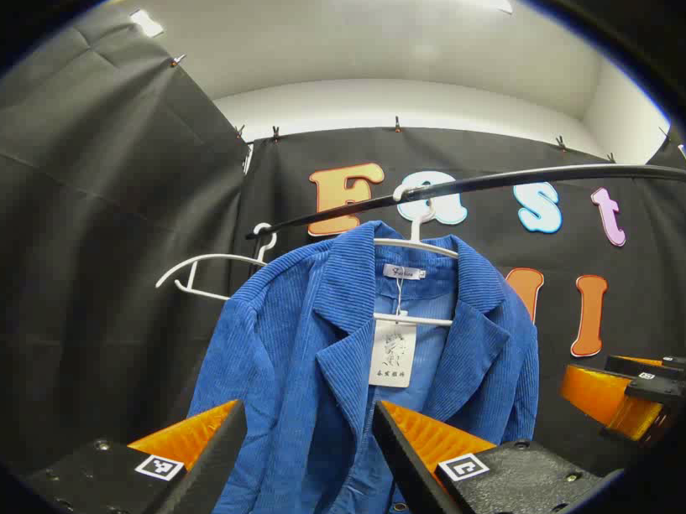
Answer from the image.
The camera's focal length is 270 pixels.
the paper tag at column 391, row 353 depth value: 27.3 cm
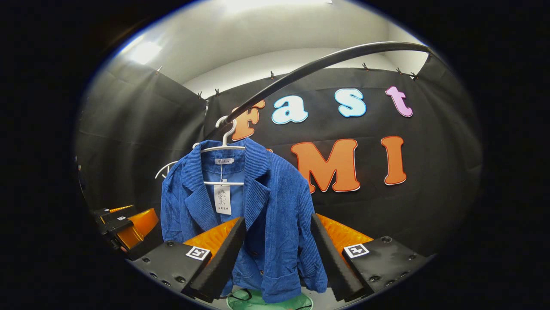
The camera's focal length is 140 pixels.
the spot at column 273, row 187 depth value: 30.3 cm
